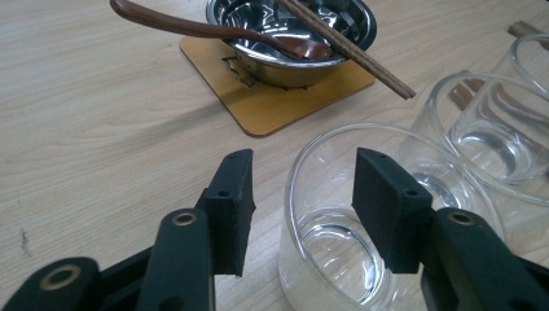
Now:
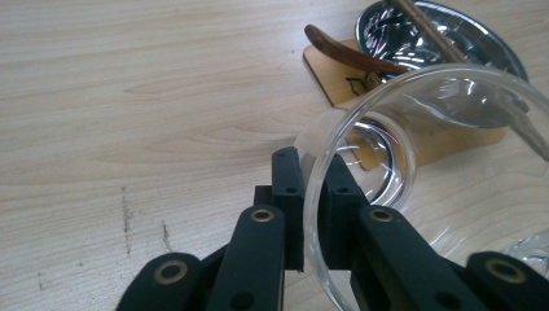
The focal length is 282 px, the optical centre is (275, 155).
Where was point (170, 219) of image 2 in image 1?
[30, 225]
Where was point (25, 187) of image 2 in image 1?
out of view
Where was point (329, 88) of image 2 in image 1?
[205, 71]
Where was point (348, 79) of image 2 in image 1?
[225, 59]
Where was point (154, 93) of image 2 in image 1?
[17, 108]
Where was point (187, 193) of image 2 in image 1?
[51, 196]
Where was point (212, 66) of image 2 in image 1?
[84, 73]
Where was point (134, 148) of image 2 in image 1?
out of view
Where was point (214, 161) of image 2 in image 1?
[82, 159]
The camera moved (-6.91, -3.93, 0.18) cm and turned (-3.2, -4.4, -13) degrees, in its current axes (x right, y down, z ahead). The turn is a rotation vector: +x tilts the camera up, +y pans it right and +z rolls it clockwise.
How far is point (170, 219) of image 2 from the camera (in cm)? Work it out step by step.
Match in image 1: (30, 225)
Lens distortion: small
Without the rotation = (30, 225) rotated by (3.2, 4.4, 13) degrees = (60, 154)
Parallax in x = 60 - 170 = -110 px
Pixels from centre = 60 - 275 = -215 px
Depth = (focal length · move right - pixels from centre · move ahead) / parallax = (282 · (-6.91) - (-215) · 0.18) / (-110) = (-1948.62 - (-38.7)) / (-110) = -1909.92 / (-110) = 17.4 cm
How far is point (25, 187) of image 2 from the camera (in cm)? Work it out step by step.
Match in image 1: out of view, so can't triangulate
Depth by eye ≈ 16.8 cm
